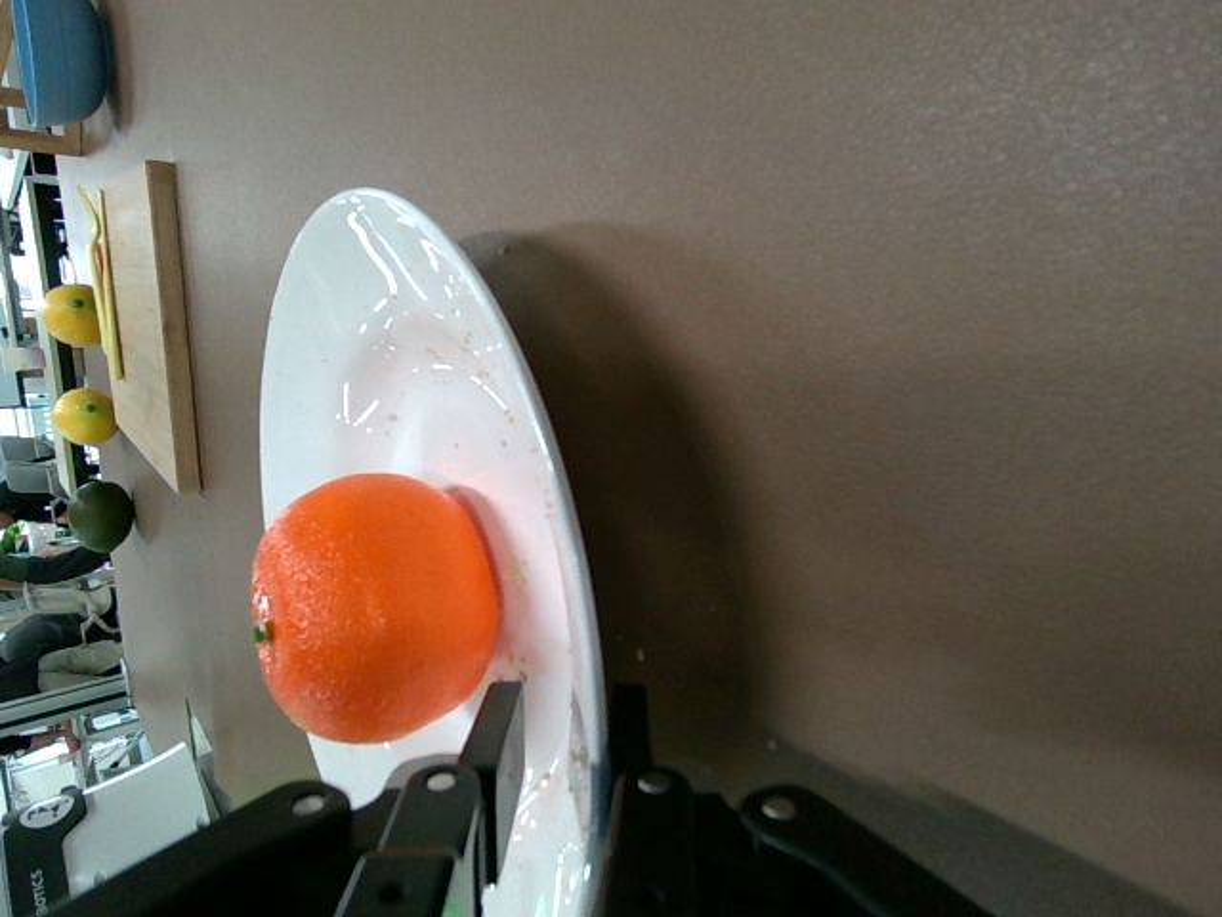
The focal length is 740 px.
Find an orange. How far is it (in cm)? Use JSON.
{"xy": [375, 602], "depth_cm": 17.0}
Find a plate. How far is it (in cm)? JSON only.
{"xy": [396, 371], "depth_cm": 22.2}
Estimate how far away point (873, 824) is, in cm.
13.6
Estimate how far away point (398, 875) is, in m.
0.089
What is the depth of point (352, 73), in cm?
26.8
